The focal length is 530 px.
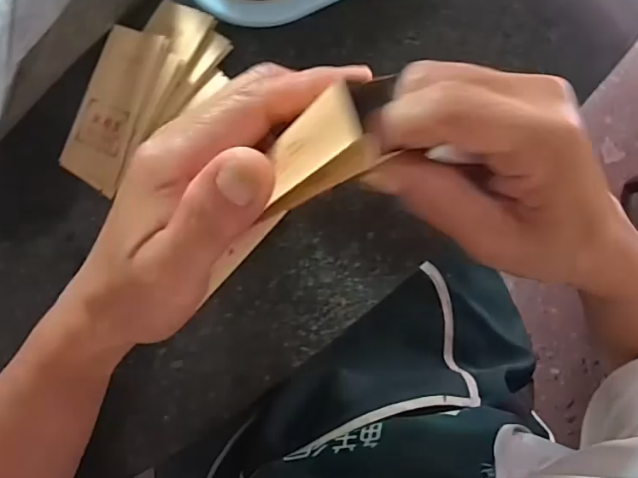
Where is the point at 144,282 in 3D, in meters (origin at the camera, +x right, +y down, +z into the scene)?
(-0.058, 0.016, 0.170)

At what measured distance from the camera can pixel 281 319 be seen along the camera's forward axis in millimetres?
357

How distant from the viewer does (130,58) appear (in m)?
0.336

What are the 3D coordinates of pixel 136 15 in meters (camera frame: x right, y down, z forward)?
(-0.134, -0.163, 0.346)

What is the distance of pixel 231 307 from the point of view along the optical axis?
0.355 metres

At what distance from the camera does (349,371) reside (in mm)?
440

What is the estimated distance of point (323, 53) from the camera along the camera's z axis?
36.8 centimetres

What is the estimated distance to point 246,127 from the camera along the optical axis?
182 mm

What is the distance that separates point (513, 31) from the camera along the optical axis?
38.5 centimetres

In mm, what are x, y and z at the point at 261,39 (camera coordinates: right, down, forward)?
(-42, -148, 368)

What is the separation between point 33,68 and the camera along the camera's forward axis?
0.272m

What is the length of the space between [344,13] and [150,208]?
26.0 centimetres

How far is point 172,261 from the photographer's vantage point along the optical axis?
6.52 inches
